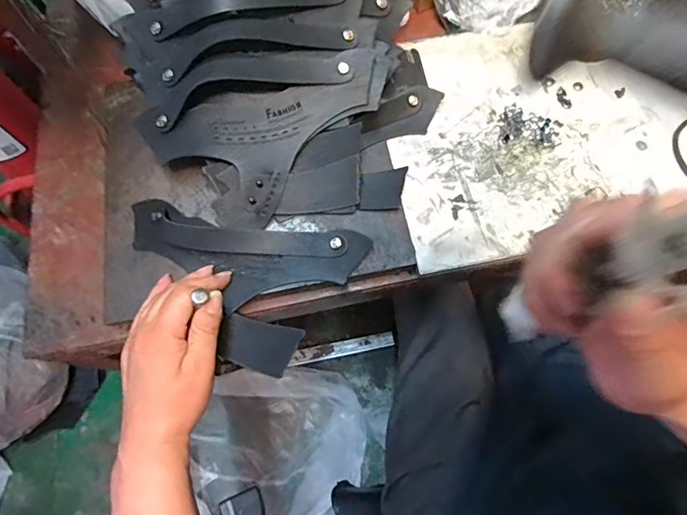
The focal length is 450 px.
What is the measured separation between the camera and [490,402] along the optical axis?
1.719 ft

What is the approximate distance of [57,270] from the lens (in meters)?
0.485

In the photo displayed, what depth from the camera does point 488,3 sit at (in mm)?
534

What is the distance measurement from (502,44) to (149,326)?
1.605 ft

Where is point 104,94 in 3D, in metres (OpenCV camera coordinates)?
(-0.272, -0.190, 0.533)

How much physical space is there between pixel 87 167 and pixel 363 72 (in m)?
0.325

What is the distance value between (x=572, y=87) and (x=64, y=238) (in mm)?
586

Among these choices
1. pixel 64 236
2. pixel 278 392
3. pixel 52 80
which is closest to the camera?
pixel 64 236

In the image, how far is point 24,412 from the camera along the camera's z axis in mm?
850

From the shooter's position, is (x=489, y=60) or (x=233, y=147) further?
(x=489, y=60)

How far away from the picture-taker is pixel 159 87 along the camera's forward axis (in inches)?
17.11

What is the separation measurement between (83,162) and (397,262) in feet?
1.217

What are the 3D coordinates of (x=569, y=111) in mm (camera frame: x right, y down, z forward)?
(262, -169, 491)

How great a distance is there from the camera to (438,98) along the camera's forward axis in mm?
489

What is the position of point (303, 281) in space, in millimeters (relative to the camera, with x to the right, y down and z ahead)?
(-37, 22, 442)

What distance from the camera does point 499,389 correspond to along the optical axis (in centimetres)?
53.4

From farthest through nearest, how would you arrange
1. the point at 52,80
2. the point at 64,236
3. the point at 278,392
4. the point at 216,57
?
1. the point at 278,392
2. the point at 52,80
3. the point at 64,236
4. the point at 216,57

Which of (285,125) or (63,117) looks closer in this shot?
(285,125)

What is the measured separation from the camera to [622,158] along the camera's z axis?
1.535 ft

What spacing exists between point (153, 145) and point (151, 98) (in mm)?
45

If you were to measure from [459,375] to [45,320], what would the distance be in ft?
1.448

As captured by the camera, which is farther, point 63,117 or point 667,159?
point 63,117

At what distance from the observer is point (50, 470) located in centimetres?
89.7
